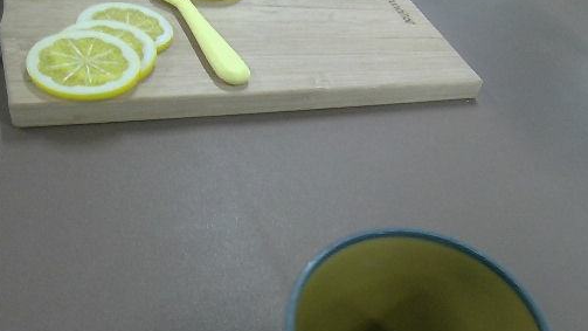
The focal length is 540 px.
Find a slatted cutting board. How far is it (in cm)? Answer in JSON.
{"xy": [325, 30], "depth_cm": 42.5}
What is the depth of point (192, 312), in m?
0.25
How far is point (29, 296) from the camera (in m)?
0.24
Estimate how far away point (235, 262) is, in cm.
27.8
